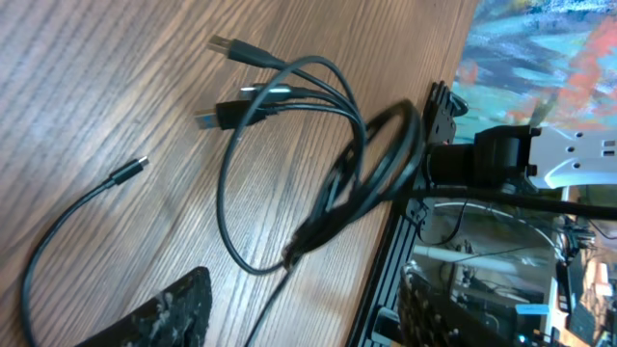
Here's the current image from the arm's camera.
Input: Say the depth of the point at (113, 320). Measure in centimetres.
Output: 24.3
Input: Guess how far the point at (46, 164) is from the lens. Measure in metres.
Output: 0.216
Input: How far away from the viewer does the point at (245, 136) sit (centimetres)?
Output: 31.5
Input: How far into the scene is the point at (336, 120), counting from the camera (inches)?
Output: 15.6
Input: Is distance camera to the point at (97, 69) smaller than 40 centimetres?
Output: Yes.
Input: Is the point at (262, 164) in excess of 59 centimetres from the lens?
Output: No.
